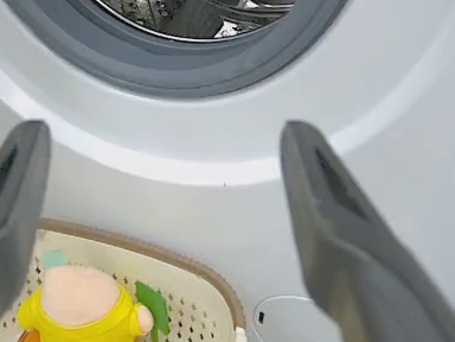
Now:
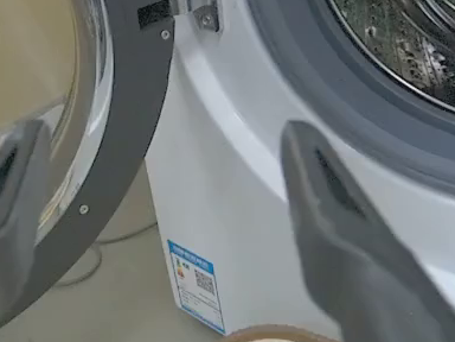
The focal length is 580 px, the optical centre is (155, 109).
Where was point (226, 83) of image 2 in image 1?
out of view
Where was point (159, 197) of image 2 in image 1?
out of view
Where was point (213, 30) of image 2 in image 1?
out of view
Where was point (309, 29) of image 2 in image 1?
out of view
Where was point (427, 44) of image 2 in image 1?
out of view
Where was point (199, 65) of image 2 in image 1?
out of view
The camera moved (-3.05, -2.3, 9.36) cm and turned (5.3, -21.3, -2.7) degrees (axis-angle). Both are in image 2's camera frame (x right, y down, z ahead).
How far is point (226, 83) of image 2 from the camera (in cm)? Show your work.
Match in image 1: out of view, so can't triangulate
Depth by eye ≈ 50.5 cm
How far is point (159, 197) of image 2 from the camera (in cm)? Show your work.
Match in image 1: out of view, so can't triangulate
Depth by eye ≈ 63.4 cm
